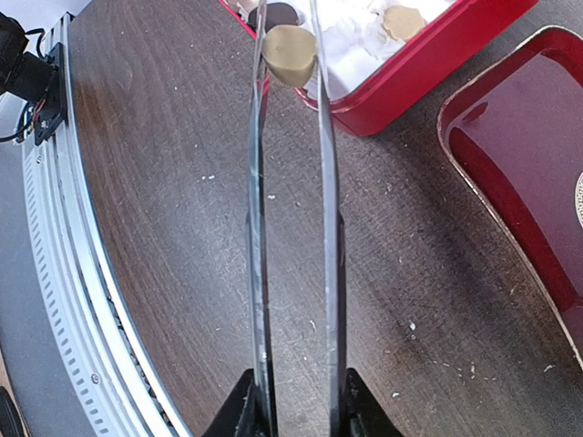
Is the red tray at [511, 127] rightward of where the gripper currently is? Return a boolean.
true

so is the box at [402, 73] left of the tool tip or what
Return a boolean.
false

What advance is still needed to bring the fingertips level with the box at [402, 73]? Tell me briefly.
That'd be 87mm.

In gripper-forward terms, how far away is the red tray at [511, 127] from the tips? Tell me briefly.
110mm from the fingertips.

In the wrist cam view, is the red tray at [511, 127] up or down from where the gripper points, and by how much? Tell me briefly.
Roughly 75mm up.

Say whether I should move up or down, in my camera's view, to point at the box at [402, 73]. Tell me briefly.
Head up to aim at the box at [402, 73].

